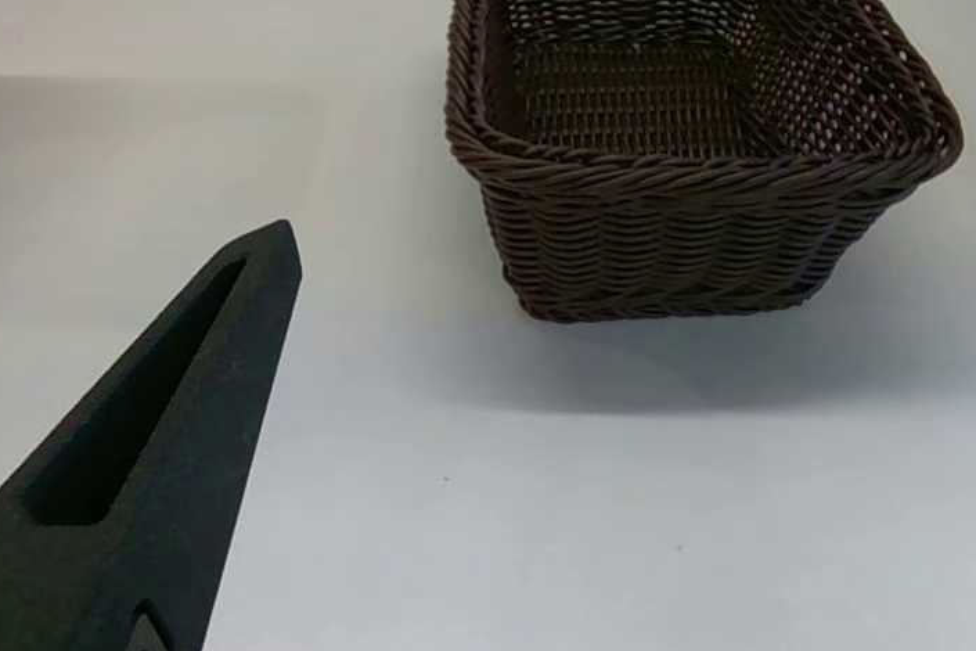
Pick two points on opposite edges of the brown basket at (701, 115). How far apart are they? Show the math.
Actual span: about 19.7 cm
Edge pixels: (447, 105), (944, 95)
Apparent span = sqrt((944 - 447)^2 + (105 - 95)^2) = 497 px
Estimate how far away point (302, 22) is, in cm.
61.8
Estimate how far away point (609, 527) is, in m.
0.311
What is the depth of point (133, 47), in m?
0.587
